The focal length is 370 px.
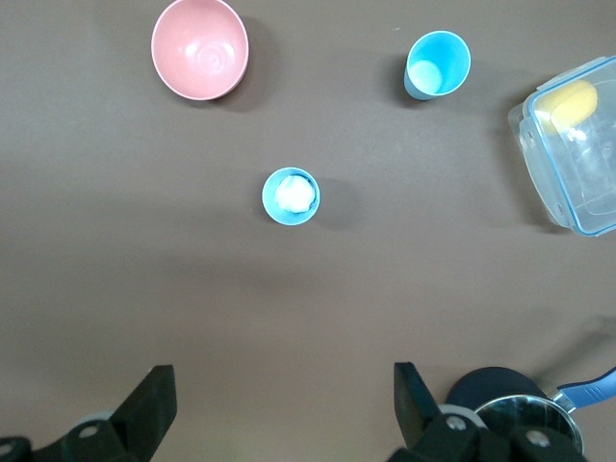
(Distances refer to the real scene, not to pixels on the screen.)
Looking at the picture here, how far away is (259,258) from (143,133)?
0.865 ft

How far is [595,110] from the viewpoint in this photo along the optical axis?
0.472m

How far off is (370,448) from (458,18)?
68.4 cm

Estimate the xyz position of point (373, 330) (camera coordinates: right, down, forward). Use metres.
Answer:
(0.102, 0.157, 0.595)

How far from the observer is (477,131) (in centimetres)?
53.7

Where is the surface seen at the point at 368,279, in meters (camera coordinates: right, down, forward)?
(0.090, 0.074, 0.583)

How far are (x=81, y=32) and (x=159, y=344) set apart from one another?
505 mm

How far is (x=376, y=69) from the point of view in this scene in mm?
534

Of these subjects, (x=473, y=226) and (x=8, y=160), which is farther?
(x=8, y=160)

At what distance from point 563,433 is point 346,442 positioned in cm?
32.5

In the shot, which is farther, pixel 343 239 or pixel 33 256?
pixel 33 256

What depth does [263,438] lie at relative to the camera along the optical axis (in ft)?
2.101

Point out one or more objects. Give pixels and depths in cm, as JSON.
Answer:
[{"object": "paler cup", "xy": [290, 194], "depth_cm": 55.1}]

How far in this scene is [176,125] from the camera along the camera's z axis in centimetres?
56.8

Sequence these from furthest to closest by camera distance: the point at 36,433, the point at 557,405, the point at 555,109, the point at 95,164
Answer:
the point at 36,433 → the point at 95,164 → the point at 557,405 → the point at 555,109

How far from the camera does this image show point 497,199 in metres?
0.550

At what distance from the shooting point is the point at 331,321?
23.55 inches

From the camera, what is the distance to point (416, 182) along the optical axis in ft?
1.820
